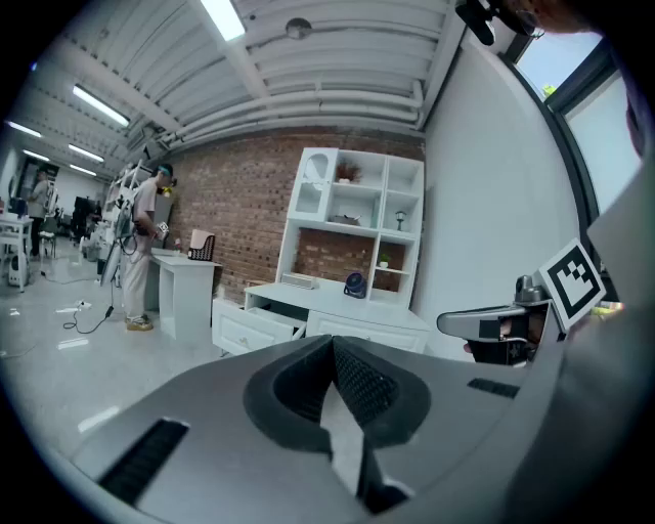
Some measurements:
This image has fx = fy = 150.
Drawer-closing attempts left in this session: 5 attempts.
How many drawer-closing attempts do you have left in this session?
I have 5 attempts left.
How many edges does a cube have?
Twelve edges
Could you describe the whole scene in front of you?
I see a wide, bright room with a brick wall, a glossy pale floor and a white ceiling with exposed pipes and long lights. A white cabinet with shelves and drawers stands against the wall, and a person in light clothing stands near a white desk on the left. My gripper fills the bottom of the view, with another gripper-like device carrying a black and white marker on the right.
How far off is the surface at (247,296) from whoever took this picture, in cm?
80.4
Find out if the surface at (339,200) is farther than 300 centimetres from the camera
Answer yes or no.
no
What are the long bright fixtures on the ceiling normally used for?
Lighting the room
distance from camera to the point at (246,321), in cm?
54.0
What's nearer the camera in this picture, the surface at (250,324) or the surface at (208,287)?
surface at (250,324)
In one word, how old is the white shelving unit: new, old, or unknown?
Unknown
